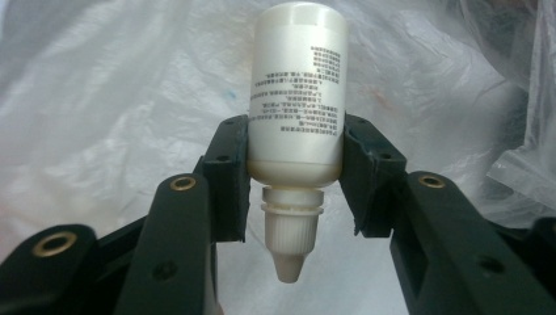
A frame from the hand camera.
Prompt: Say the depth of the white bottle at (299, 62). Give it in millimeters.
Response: 95 millimeters.

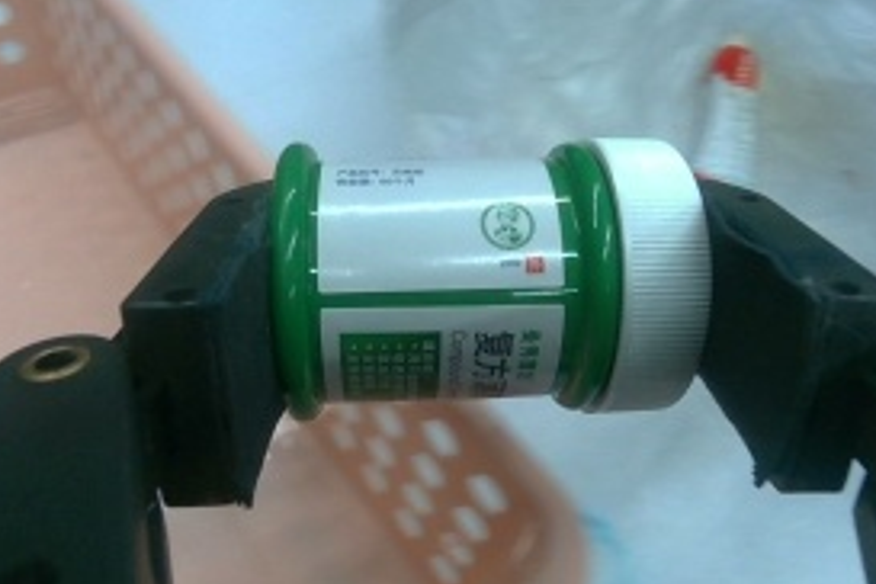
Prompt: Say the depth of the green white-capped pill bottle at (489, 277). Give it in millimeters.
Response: 82 millimeters.

